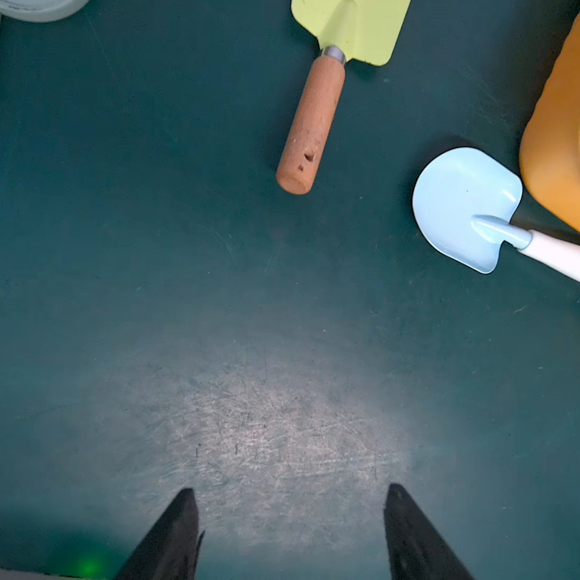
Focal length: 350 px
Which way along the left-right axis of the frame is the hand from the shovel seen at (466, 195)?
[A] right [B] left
B
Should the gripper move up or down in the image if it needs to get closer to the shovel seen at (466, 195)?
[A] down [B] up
B
